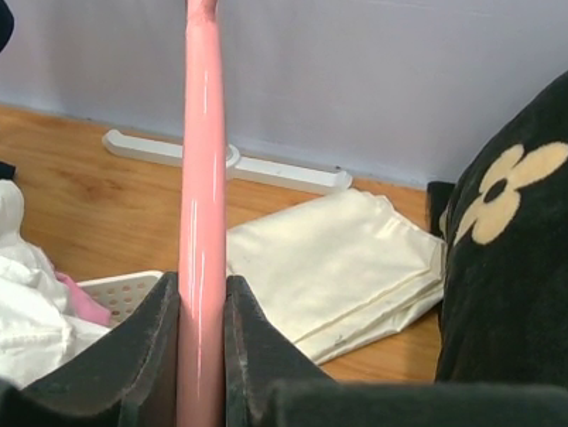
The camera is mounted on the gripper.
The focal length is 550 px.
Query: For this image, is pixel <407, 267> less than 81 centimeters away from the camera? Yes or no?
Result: yes
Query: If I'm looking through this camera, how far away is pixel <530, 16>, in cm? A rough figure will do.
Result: 65
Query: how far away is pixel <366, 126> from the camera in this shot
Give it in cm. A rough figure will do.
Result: 79
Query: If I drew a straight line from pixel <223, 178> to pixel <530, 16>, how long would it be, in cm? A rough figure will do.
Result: 63
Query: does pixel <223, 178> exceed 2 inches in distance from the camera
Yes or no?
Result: yes
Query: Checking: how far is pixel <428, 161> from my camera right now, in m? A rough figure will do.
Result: 0.80
